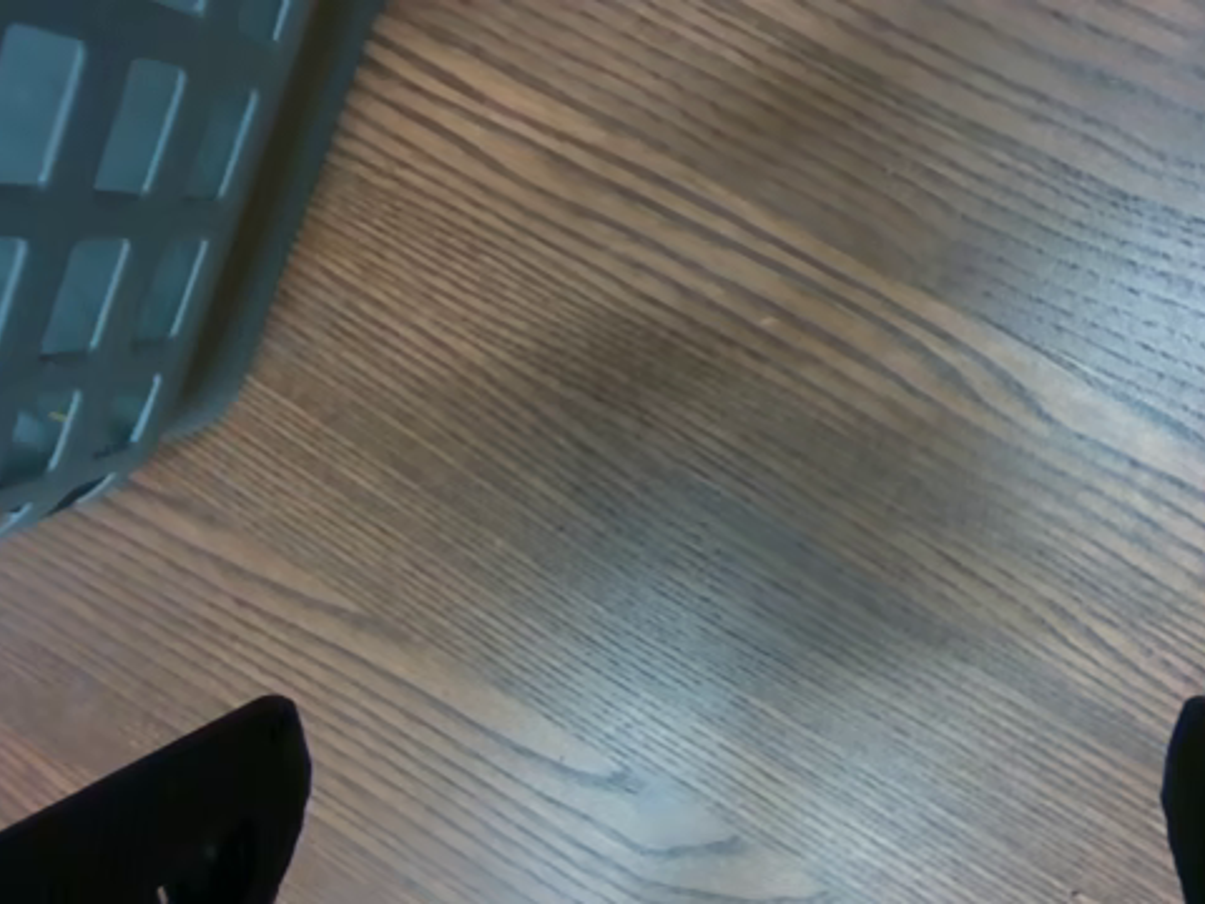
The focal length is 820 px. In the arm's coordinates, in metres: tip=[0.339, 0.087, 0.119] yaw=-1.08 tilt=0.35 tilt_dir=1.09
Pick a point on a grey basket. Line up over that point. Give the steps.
Grey basket: pixel (53, 279)
Spot straight below the gripper: (816, 504)
Offset right in the picture ≈ -0.135 m
Offset up in the picture ≈ 0.054 m
Picture right, in the arm's axes = (cos(yaw), sin(yaw)) = (cos(-1.08), sin(-1.08)) = (0.471, -0.882)
Picture up, in the arm's axes = (-sin(yaw), cos(yaw)) = (0.882, 0.471)
Move = offset right × picture right + offset up × picture up = -0.135 × (0.471, -0.882) + 0.054 × (0.882, 0.471) = (-0.016, 0.145) m
Target = tip + move = (0.339, 0.087) + (-0.016, 0.145) = (0.323, 0.232) m
Distance to move = √((-0.016)² + 0.145²) = 0.146 m
Lined up already (within 0.02 m)? 0.146 ≥ 0.02, so no
